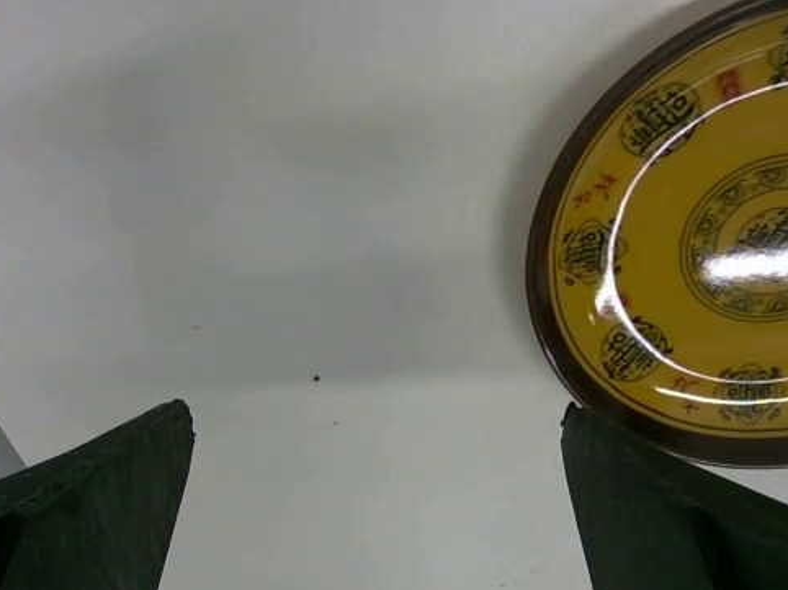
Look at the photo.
(1) tcp to the yellow plate at <723, 263> along the approach axis, how far
Answer in m. Just the number.
Solution: 0.064
(2) what sideways move puts the gripper in line with the yellow plate at <723, 263> (m)?
Solution: 0.107 to the right
